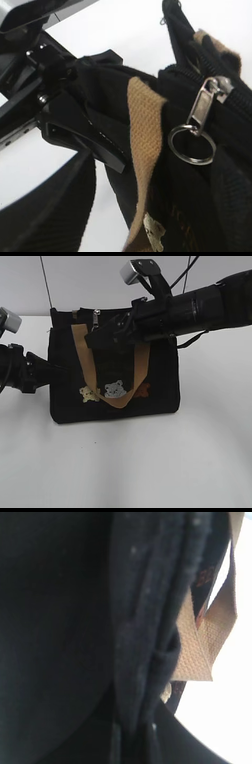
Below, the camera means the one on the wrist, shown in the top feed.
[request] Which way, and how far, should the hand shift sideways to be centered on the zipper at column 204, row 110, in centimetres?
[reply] Right by 2.0 centimetres
